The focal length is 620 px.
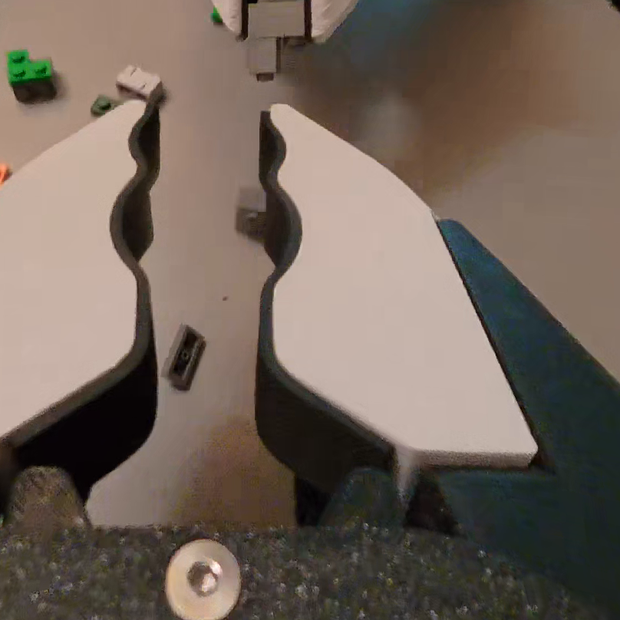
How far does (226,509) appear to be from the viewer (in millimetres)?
178

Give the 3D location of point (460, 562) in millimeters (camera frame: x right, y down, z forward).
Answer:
(11, 19, 60)

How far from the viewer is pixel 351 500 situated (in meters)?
0.065

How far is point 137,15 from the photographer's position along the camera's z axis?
24.2cm

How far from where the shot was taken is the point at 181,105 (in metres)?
0.227

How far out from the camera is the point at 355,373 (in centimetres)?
7.6

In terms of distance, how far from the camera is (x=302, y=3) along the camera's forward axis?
0.156 meters

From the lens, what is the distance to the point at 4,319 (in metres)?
0.074

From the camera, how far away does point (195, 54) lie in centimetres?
23.7

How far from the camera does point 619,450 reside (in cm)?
7.4
